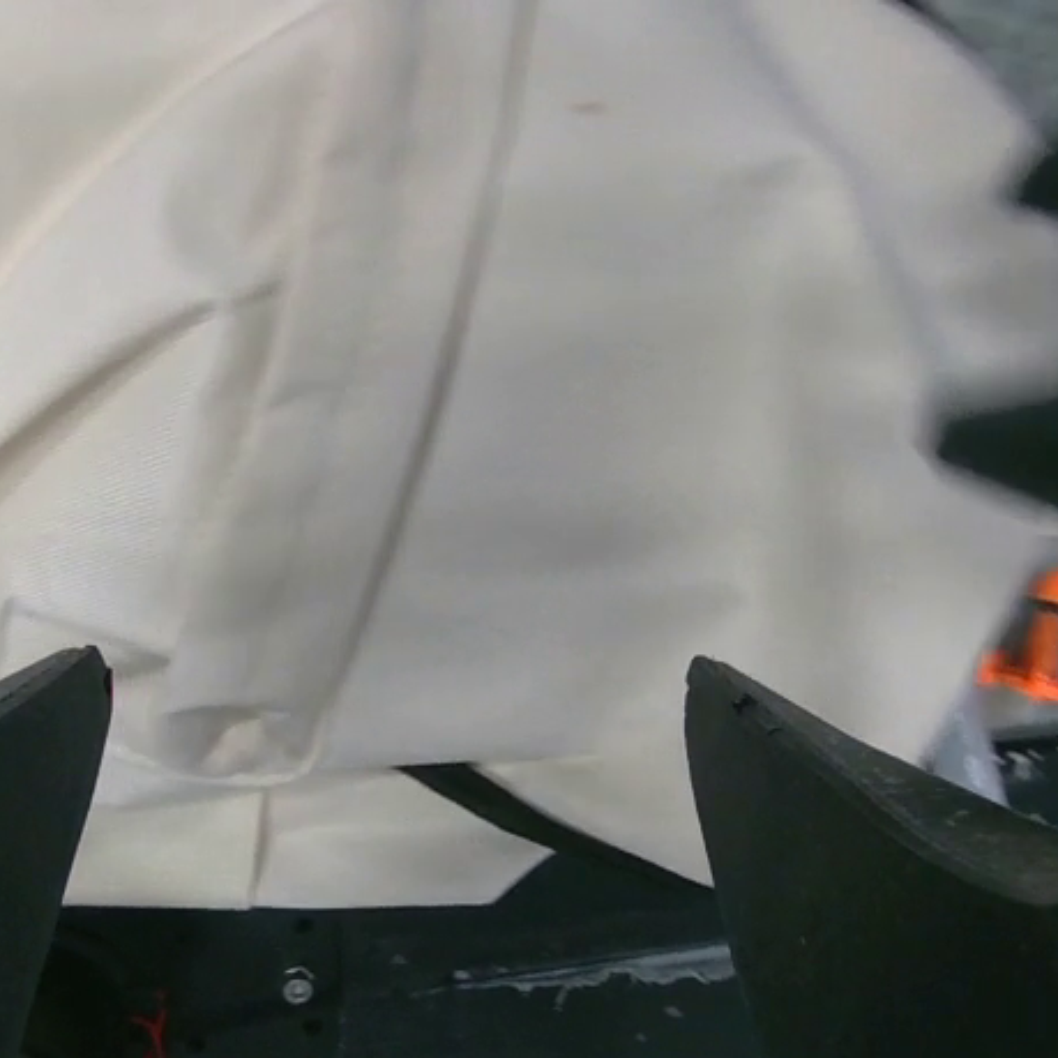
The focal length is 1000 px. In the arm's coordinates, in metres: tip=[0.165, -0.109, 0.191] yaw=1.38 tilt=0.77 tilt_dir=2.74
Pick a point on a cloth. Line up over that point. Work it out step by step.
Cloth: pixel (397, 690)
Where the gripper would land: (343, 590)
Offset right in the picture ≈ 0.016 m
Offset up in the picture ≈ -0.030 m
Picture right, in the arm's axes = (cos(yaw), sin(yaw)) = (cos(1.38), sin(1.38)) = (0.190, 0.982)
Picture up, in the arm's axes = (-sin(yaw), cos(yaw)) = (-0.982, 0.190)
Move = offset right * picture right + offset up * picture up = 0.016 * (0.190, 0.982) + (-0.030) * (-0.982, 0.190) = (0.033, 0.010) m
Goal = tip + move = (0.165, -0.109) + (0.033, 0.010) = (0.198, -0.099) m
Length of the move = sqrt(0.033^2 + 0.010^2) = 0.034 m
Lined up to begin with (within 0.02 m)? 0.034 >= 0.02, so no
